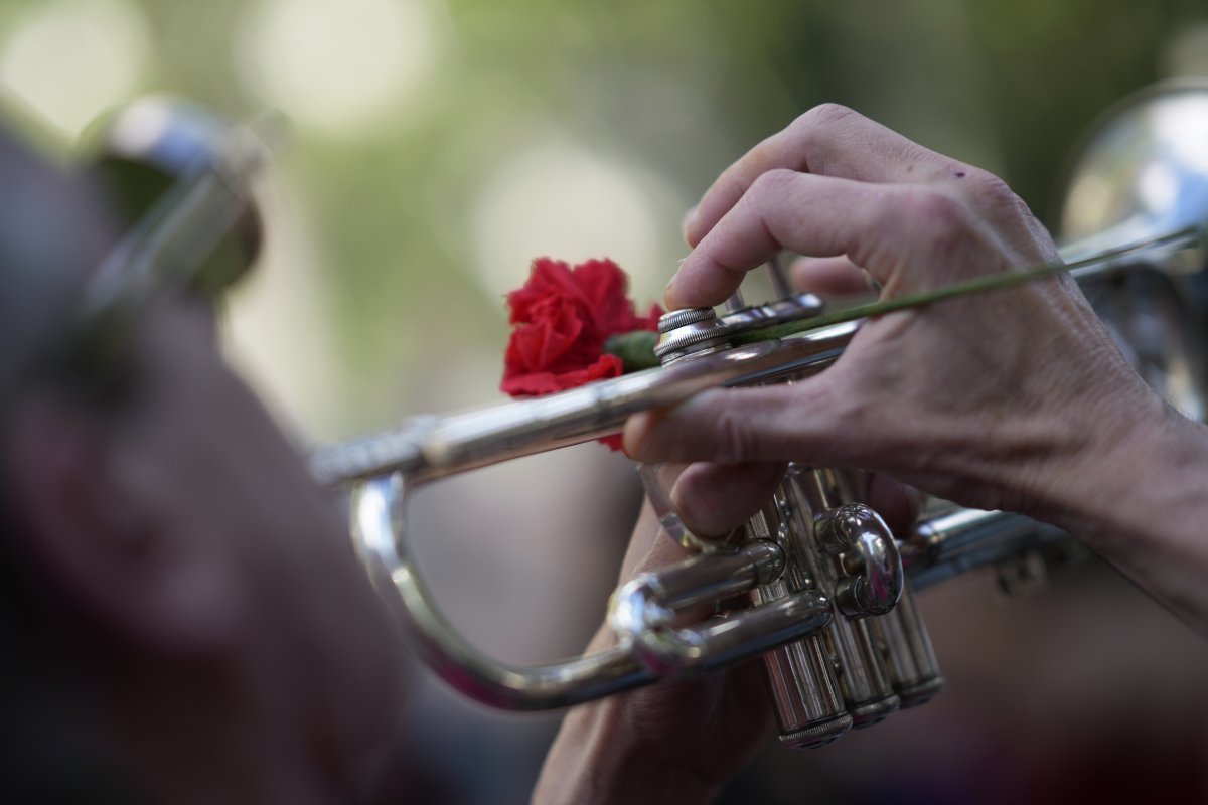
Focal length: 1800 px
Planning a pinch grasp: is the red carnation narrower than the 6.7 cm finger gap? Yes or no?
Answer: Yes.
